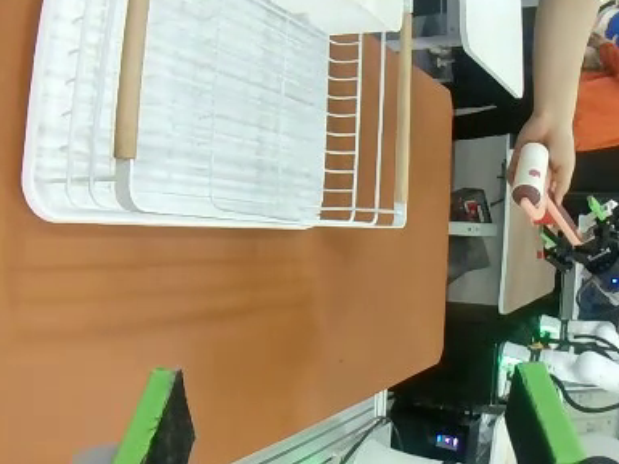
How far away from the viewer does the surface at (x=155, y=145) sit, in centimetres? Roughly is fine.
53 cm

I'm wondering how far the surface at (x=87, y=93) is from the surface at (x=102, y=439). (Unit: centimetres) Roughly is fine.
30 cm

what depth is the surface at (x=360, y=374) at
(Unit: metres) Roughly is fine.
0.90 m

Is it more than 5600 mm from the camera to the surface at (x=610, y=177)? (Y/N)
N

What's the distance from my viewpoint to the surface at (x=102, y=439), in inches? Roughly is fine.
19 in

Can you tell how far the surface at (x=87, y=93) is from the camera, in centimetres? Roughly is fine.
45 cm

